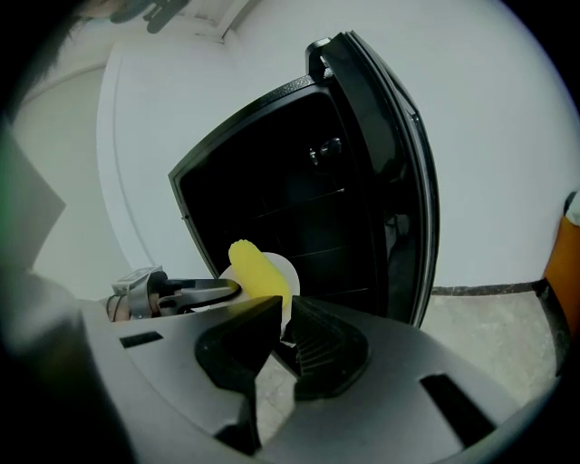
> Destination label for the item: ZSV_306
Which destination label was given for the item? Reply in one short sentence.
The destination label is ZSV_306.
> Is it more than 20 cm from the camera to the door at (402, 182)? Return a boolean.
False
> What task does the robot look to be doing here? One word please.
Loading
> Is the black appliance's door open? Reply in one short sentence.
Yes, its door is open.
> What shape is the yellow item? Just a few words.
Long with a rounded end
